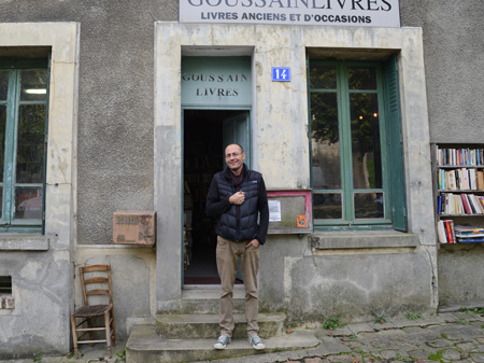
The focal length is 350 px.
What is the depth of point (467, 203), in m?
4.512
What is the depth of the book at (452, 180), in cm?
451.2
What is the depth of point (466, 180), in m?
4.520
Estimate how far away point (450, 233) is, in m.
4.465
